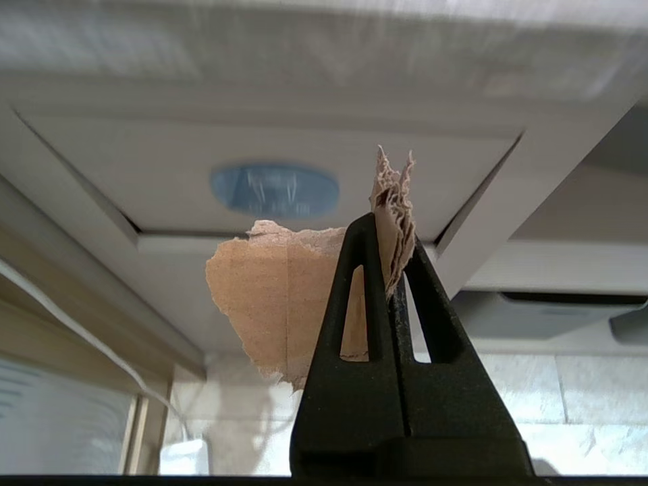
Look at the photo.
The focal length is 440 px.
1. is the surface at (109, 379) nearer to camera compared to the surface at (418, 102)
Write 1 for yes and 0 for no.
0
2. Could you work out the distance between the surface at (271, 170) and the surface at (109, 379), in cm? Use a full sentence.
Going straight from the surface at (271, 170) to the surface at (109, 379) covers 56.9 centimetres.
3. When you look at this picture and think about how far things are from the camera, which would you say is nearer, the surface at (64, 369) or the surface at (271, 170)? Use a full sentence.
Of the surface at (64, 369) and the surface at (271, 170), the shallower in depth is the surface at (271, 170).
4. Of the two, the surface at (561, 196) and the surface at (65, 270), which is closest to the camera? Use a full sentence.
The nearer to the camera, of the surface at (561, 196) and the surface at (65, 270), is the surface at (65, 270).
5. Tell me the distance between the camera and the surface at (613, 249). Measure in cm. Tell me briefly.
The depth at the surface at (613, 249) is 58.5 centimetres.
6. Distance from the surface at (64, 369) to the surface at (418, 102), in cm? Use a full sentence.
The straight-line distance between the surface at (418, 102) and the surface at (64, 369) is 58.2 centimetres.
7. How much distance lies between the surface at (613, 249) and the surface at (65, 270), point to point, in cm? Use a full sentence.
Going straight from the surface at (613, 249) to the surface at (65, 270) covers 66.4 centimetres.
